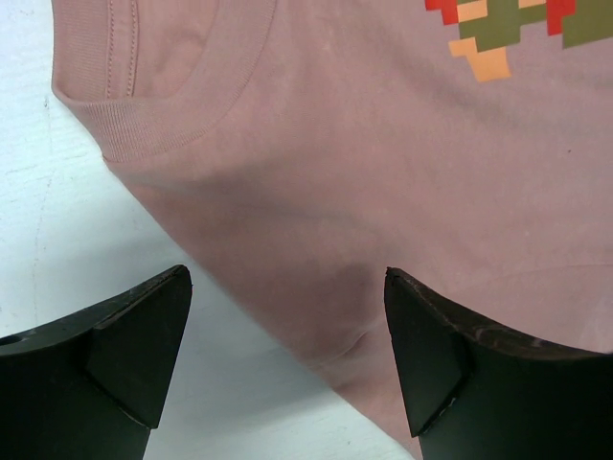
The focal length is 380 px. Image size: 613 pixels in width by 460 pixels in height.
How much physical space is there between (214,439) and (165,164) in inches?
5.50

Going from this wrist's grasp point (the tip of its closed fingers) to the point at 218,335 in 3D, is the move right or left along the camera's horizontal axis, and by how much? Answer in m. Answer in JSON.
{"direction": "left", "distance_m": 0.033}

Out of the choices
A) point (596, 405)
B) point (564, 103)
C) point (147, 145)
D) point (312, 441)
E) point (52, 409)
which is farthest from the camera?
point (312, 441)

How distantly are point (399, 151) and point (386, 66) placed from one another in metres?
0.037

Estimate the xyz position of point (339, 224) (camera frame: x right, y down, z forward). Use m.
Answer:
(0.018, -0.004, 0.171)

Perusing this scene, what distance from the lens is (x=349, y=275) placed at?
0.177 metres

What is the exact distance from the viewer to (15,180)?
0.149 m

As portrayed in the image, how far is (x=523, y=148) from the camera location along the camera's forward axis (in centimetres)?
17.8

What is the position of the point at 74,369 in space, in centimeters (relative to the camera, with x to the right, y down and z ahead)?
(-4.5, 2.7, 7.4)

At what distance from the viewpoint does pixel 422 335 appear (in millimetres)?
101

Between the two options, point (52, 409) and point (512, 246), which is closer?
point (52, 409)

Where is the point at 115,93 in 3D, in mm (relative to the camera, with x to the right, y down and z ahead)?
(-70, -53, 142)

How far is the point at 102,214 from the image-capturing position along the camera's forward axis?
157 millimetres

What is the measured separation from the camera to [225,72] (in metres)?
0.149

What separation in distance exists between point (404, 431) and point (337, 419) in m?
0.039

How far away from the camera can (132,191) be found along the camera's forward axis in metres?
0.154

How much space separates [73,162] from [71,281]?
0.168ft

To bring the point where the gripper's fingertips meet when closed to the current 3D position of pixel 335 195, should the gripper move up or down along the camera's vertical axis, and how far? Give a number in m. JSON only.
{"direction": "up", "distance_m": 0.033}

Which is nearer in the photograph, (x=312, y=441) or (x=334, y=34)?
(x=334, y=34)

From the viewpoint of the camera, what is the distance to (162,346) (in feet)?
0.391

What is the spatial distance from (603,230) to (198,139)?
0.684 feet

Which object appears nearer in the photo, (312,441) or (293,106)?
(293,106)

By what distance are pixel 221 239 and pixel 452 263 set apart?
4.41 inches

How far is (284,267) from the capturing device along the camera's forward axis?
0.172 m

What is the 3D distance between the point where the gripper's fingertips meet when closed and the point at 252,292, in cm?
3.1

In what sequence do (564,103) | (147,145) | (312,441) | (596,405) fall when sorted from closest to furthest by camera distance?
(596,405) < (147,145) < (564,103) < (312,441)

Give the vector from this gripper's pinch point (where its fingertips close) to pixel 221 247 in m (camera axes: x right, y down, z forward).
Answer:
(-0.029, -0.011, 0.017)
